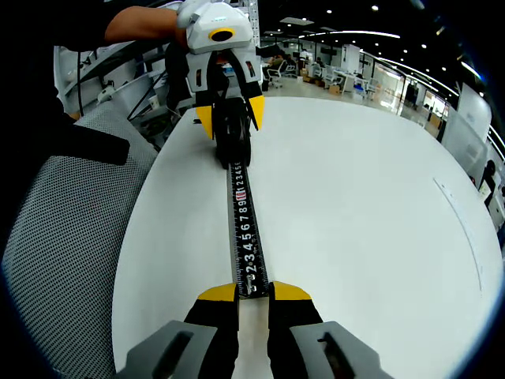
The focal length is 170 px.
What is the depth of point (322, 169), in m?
0.217
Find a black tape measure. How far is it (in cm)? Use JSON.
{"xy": [249, 260], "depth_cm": 12.9}
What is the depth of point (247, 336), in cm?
9.9
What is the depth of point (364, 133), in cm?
29.6
